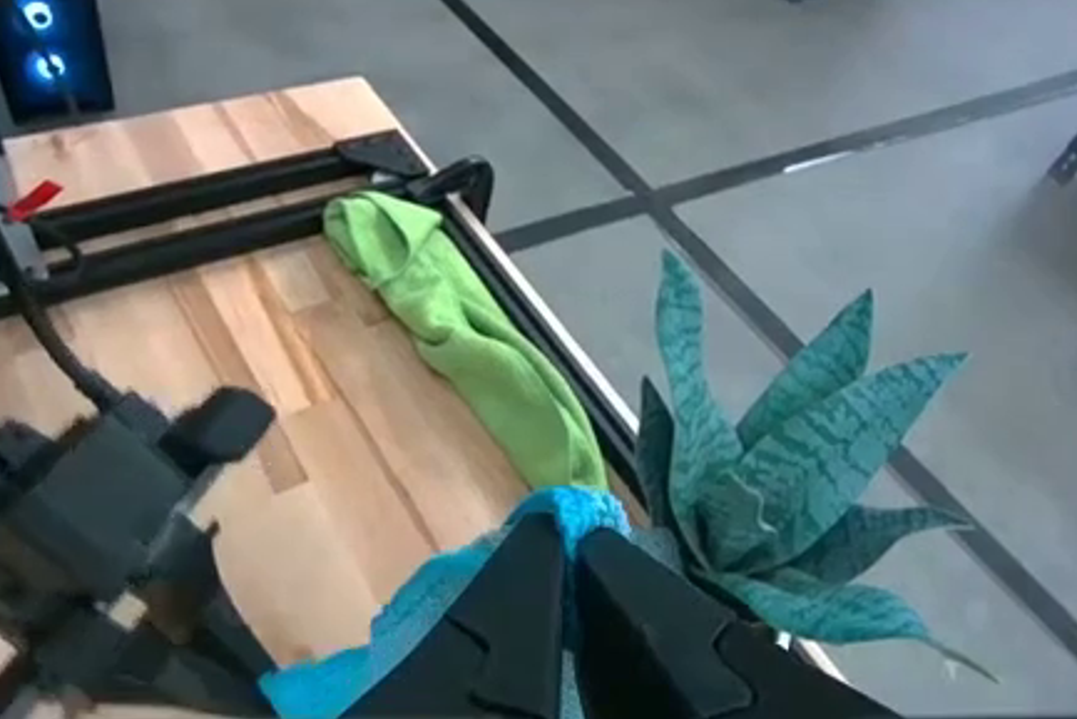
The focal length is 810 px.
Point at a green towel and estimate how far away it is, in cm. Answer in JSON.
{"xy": [396, 250], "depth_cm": 58.7}
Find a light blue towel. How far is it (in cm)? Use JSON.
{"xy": [314, 690], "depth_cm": 30.0}
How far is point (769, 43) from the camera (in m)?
2.81
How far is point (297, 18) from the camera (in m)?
2.43
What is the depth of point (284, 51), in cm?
231.3
